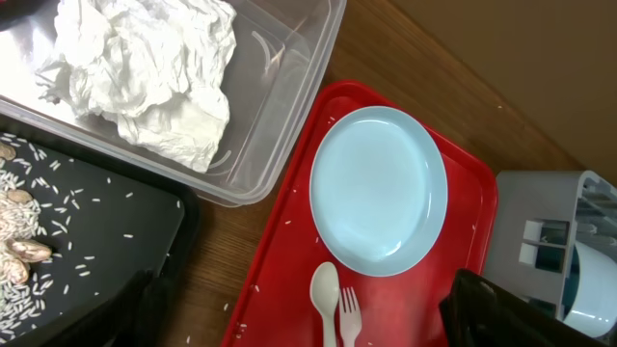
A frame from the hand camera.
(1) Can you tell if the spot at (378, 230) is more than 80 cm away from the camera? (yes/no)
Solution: no
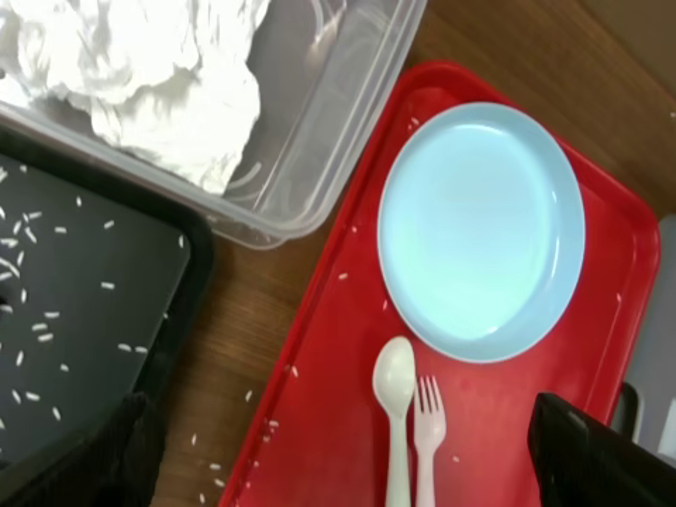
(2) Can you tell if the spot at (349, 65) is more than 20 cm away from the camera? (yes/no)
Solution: yes
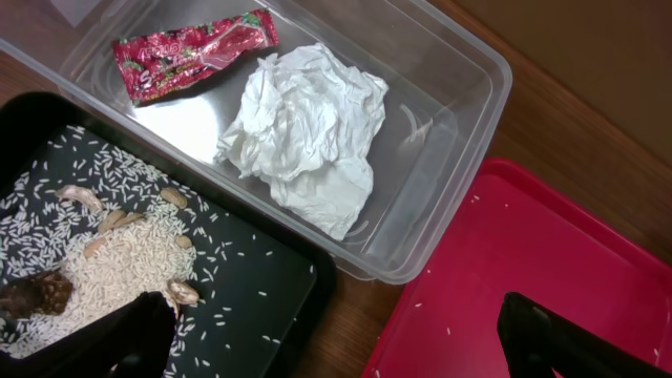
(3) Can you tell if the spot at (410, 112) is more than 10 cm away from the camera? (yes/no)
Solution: yes
